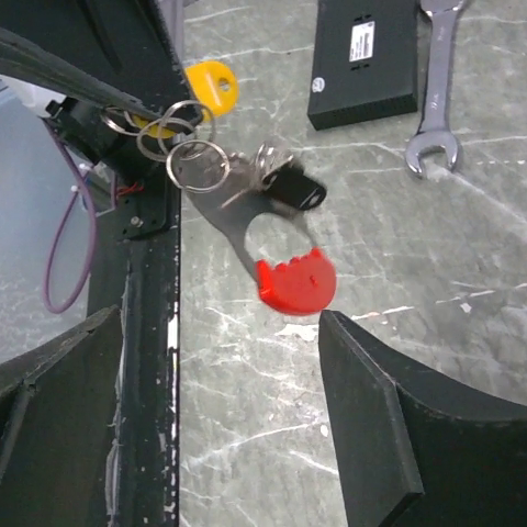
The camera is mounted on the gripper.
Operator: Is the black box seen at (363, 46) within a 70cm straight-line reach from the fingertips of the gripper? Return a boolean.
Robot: True
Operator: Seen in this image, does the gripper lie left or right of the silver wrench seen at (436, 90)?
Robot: left
